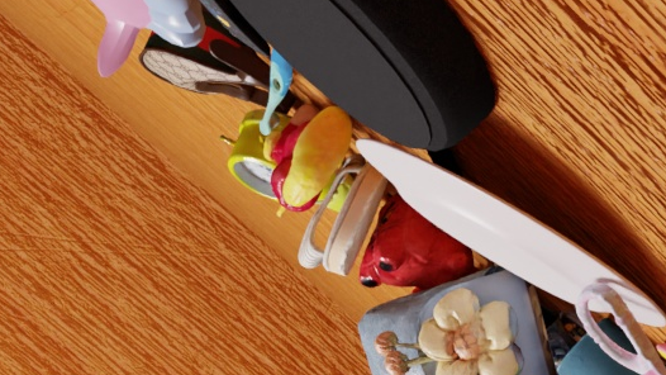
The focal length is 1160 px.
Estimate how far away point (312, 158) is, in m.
0.944
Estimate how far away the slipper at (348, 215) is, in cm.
105.0
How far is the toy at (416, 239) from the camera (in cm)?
104.9
